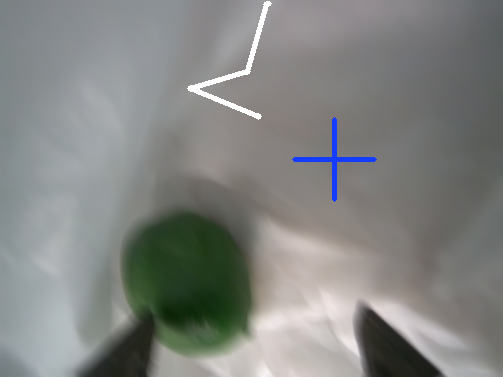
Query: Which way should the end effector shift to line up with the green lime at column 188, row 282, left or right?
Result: left
